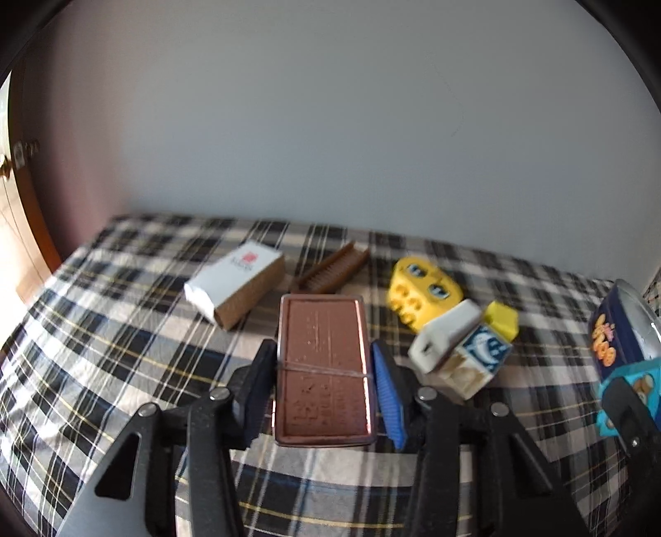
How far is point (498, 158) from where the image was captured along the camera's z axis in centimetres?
22.4

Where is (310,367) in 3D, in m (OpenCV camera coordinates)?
(-0.006, 0.036, 0.104)

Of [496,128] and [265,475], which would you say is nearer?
[265,475]

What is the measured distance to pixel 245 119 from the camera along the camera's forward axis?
24.5 cm

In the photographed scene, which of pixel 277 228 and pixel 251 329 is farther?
pixel 277 228

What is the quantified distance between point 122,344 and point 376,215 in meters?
0.297

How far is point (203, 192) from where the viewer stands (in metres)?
0.304

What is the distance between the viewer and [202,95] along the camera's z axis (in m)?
0.225

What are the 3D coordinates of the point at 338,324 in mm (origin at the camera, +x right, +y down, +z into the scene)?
(7, 20, 119)

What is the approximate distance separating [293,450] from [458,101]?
34.6 cm

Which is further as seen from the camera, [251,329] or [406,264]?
[406,264]

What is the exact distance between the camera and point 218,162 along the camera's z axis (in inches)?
10.97

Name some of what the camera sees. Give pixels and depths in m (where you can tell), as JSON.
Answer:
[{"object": "small yellow brick", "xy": [502, 322], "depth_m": 0.155}, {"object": "brown rectangular tin", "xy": [324, 368], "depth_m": 0.104}, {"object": "yellow face brick", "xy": [424, 289], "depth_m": 0.176}, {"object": "brown comb", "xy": [331, 269], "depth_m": 0.217}, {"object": "wooden door", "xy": [25, 207]}]

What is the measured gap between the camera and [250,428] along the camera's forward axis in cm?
7.4

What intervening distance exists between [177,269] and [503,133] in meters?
0.397

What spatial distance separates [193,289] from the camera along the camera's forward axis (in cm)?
17.1

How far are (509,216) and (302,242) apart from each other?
27.5 centimetres

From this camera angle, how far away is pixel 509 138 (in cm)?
20.4
